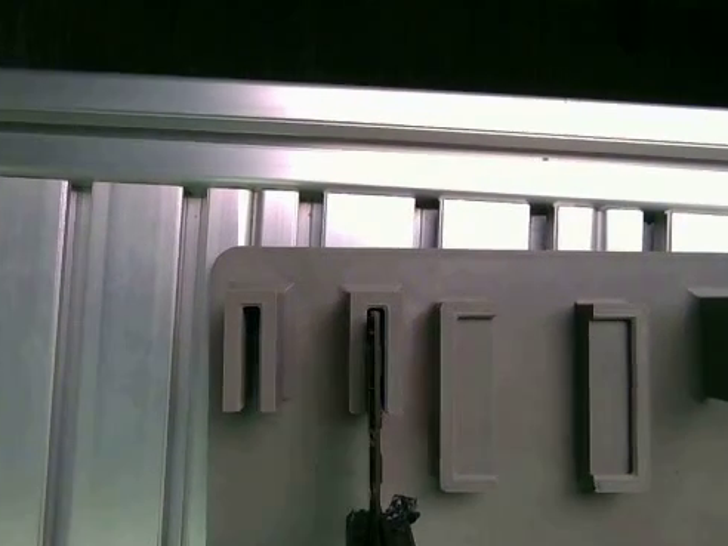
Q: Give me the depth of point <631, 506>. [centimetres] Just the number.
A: 19.5
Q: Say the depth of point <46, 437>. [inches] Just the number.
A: 7.4
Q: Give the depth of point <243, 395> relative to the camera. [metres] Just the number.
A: 0.168
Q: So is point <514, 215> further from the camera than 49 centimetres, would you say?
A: Nope
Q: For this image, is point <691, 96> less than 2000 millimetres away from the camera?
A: Yep
